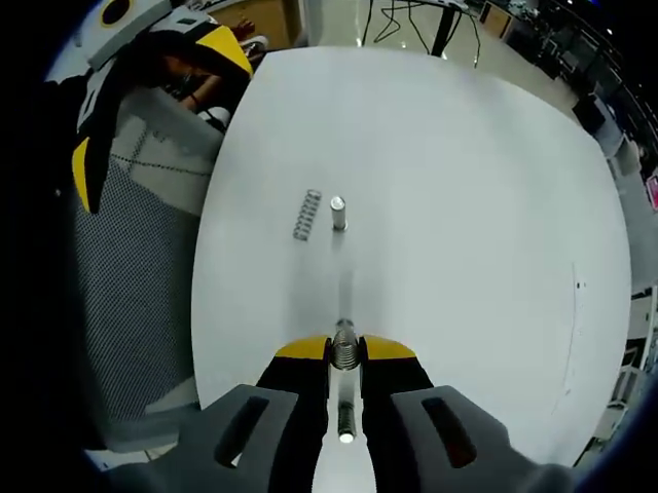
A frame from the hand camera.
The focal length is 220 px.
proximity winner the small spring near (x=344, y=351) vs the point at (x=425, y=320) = the small spring near (x=344, y=351)
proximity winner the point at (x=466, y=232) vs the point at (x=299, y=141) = the point at (x=466, y=232)
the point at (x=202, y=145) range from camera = 9.4 inches
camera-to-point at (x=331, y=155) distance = 9.6 inches
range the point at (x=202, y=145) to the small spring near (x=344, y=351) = 11.9 inches
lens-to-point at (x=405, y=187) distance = 9.1 inches
